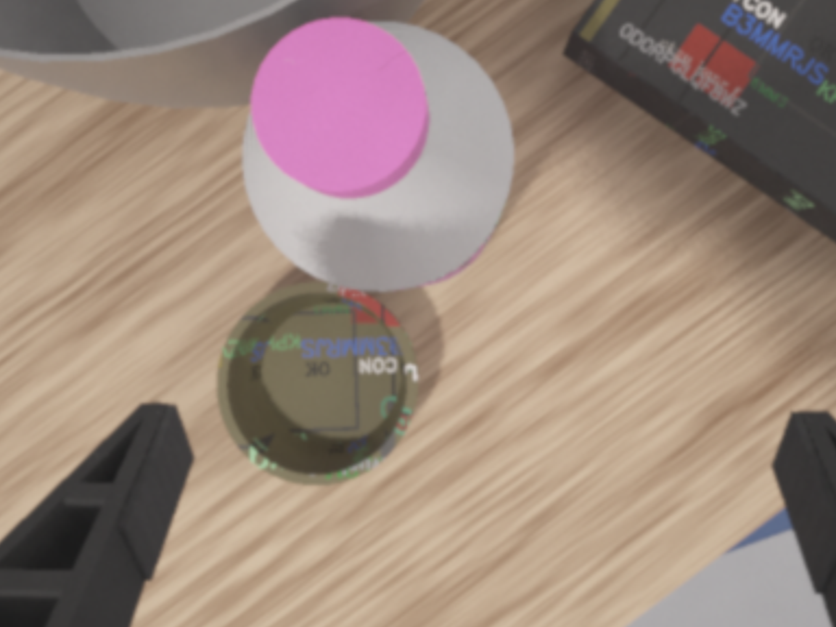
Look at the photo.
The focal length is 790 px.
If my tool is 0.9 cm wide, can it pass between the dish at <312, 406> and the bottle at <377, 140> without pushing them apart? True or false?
False
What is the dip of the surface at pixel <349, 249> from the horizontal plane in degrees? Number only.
61
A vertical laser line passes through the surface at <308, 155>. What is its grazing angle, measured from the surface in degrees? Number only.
90
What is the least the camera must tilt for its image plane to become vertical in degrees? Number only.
85
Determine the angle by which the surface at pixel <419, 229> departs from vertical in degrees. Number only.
29
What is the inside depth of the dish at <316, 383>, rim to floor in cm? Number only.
2.9
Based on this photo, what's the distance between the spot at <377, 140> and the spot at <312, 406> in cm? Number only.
20.1
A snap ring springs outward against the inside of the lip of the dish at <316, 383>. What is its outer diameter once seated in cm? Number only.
6.5
